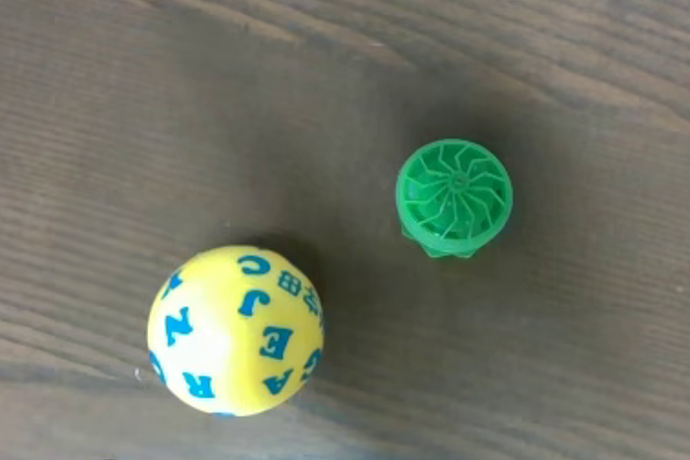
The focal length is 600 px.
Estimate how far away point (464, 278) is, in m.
0.279
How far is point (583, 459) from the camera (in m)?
0.266
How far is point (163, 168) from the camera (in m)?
0.279
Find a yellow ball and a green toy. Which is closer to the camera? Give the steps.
Yellow ball: at (236, 313), depth ≈ 20.4 cm
Green toy: at (455, 196), depth ≈ 25.7 cm
Comparison: 20.4 < 25.7
Closer: yellow ball
